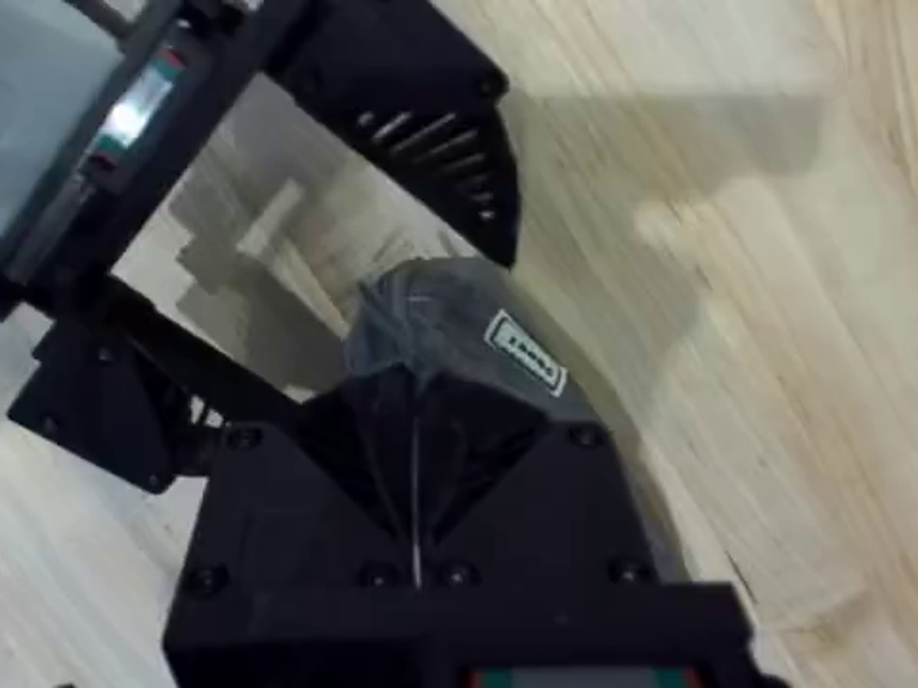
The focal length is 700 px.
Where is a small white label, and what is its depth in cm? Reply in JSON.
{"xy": [509, 341], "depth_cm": 26.8}
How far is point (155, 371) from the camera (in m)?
0.212
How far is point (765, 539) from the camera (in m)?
0.319
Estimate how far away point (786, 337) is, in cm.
29.8
